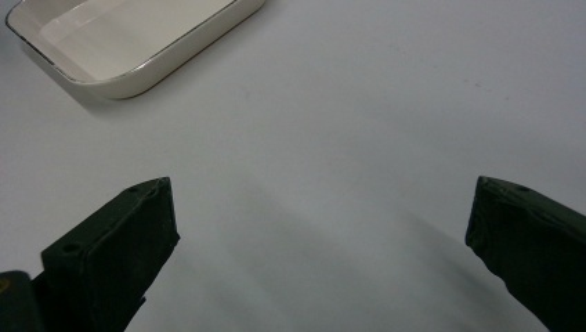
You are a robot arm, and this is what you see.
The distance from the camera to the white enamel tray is 0.199 metres.
